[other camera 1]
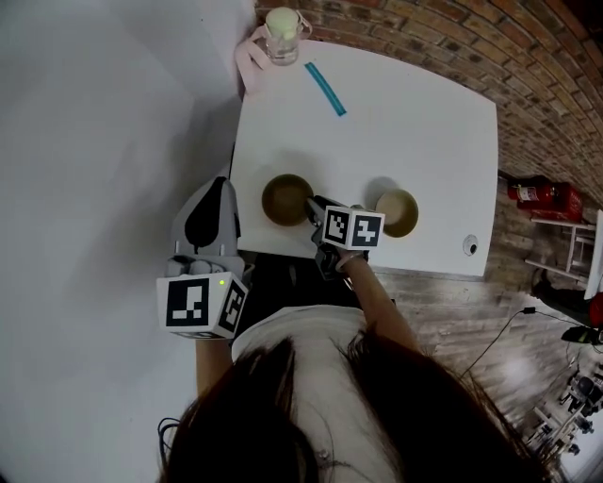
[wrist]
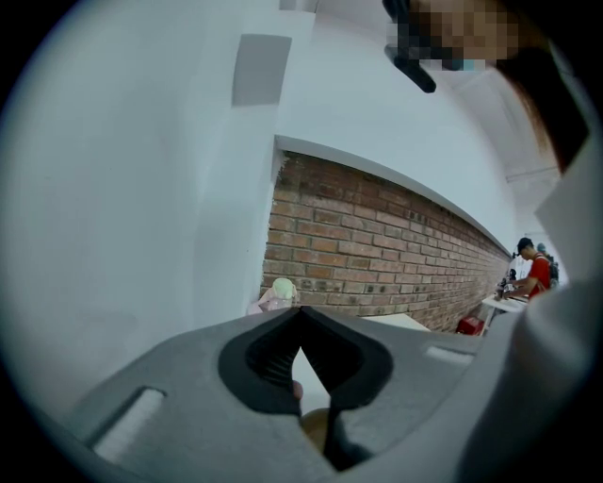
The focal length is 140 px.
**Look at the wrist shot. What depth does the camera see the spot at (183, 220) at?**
Around 0.269 meters

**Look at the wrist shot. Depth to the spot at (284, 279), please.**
Around 0.478 meters

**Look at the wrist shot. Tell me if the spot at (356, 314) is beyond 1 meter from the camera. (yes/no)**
No

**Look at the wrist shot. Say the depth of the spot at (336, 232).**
Around 0.592 meters

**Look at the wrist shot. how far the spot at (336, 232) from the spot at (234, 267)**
Around 0.418 meters

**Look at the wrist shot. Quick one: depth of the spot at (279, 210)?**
Around 0.553 meters

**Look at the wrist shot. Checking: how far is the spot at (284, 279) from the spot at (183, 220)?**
Around 0.347 meters

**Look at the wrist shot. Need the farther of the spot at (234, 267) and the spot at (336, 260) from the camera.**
The spot at (336, 260)

